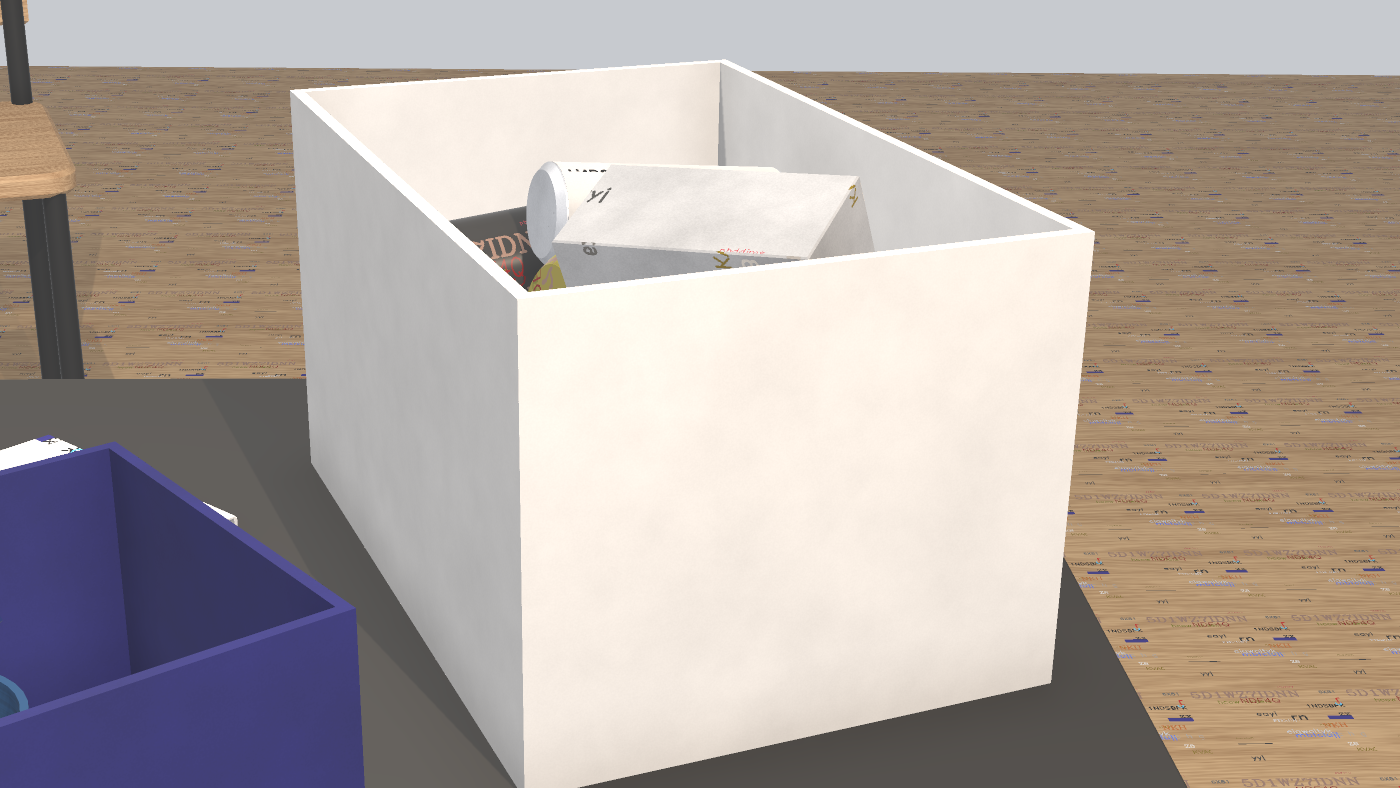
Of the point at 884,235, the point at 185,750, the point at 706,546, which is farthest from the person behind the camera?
the point at 884,235

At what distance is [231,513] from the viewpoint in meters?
1.07

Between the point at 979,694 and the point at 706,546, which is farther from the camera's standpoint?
the point at 979,694

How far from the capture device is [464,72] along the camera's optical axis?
5072 mm

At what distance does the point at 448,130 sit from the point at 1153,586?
1.51 metres

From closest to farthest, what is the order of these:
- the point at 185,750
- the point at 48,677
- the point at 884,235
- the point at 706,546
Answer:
1. the point at 185,750
2. the point at 706,546
3. the point at 48,677
4. the point at 884,235

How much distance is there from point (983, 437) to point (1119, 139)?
3.83 metres

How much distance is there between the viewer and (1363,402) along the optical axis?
2977mm

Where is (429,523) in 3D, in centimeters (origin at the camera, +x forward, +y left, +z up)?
(89.7, 12.5, -6.0)

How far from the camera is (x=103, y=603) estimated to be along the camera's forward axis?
0.86 meters

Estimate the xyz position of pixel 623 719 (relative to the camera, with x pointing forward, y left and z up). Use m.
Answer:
(0.818, 0.032, -0.137)

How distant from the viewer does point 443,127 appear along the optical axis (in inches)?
42.89

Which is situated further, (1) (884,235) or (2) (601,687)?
(1) (884,235)

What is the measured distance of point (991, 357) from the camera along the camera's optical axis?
2.727 ft

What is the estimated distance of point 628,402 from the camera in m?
0.77

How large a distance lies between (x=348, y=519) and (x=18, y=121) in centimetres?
171.1

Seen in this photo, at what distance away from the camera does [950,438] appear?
2.746 feet

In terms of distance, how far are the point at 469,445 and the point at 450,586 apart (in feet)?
0.29

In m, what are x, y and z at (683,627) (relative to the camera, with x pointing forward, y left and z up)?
(0.814, 0.007, -0.098)

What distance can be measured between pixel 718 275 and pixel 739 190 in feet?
0.30

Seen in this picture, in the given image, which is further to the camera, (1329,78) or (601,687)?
(1329,78)

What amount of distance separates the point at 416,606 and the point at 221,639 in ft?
0.51

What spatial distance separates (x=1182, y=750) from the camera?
2.03 m
